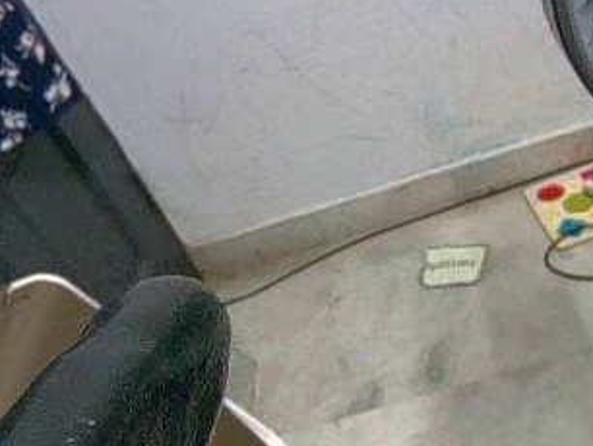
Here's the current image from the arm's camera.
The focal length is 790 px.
What's the z-distance of the small pale slip seen at column 452, row 266 from the camera (cm)? Return JSON. -> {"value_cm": 133.7}
Work out whether the spot at pixel column 386, row 431 or the spot at pixel column 157, row 243 is the more distant one. Return JSON. -> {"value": "spot at pixel column 157, row 243"}
In the actual world, the small pale slip seen at column 452, row 266 is how far from the spot at pixel column 28, row 318 (cm)? Return JSON. -> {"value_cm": 102.1}
Depth estimate for the spot at pixel column 28, row 318, please. (Unit: cm) Return JSON. -> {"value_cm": 39.5}
Of the spot at pixel column 590, row 161 and the spot at pixel column 130, row 363, which one is farther from the camera? Return JSON. -> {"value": "spot at pixel column 590, row 161"}
What's the distance between the spot at pixel column 386, row 431 and the spot at pixel column 157, row 243 (cm)? Return JSON. -> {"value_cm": 56.6}
